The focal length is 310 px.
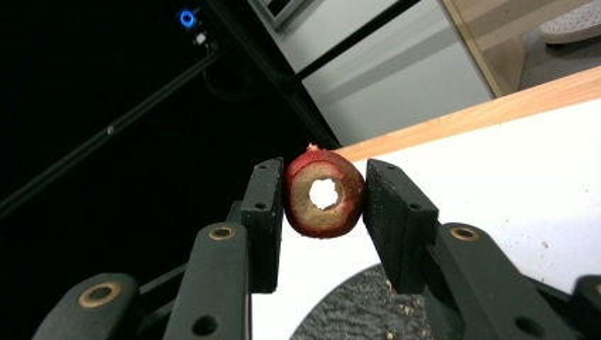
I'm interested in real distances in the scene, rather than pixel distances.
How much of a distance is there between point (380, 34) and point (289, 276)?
1.35m

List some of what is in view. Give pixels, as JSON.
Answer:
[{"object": "red cored fruit ring", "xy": [325, 196]}]

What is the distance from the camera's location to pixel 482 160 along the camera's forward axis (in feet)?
1.02

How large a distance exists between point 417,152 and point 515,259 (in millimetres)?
212

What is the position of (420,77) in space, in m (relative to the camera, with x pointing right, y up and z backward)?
(0.572, 0.438, -1.454)

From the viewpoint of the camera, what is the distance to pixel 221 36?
1.42 m

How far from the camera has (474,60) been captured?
1313 millimetres

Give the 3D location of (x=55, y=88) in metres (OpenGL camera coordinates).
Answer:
(-0.856, 0.285, -1.072)

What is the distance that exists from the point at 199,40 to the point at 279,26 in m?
0.43

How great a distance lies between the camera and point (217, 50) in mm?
1458

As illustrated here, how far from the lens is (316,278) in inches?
13.54

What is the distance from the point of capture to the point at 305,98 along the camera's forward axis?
65.33 inches

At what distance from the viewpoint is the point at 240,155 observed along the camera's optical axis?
1.51m

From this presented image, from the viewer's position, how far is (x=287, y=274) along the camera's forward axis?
1.280ft

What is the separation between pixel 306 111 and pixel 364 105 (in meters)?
0.34

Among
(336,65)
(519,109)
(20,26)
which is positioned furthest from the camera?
(336,65)

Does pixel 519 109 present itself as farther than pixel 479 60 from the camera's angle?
No

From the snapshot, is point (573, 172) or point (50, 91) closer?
point (573, 172)
